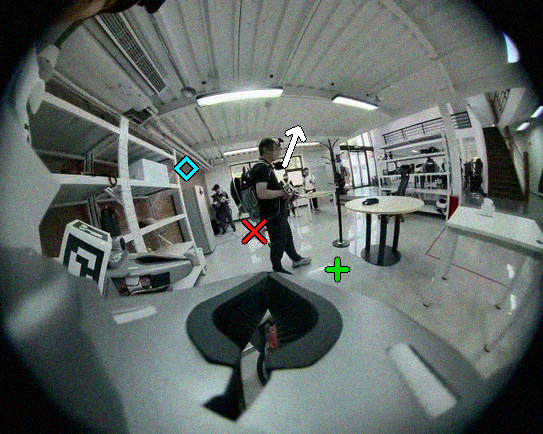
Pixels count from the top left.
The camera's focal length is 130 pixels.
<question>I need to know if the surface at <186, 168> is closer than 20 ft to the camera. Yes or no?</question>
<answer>yes</answer>
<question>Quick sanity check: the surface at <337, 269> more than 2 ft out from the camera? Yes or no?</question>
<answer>yes</answer>
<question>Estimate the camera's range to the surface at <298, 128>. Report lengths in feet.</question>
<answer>10.7 ft</answer>
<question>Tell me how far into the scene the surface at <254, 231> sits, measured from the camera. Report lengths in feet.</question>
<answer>11.3 ft</answer>
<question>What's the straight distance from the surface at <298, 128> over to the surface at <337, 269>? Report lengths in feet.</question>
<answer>12.2 ft</answer>
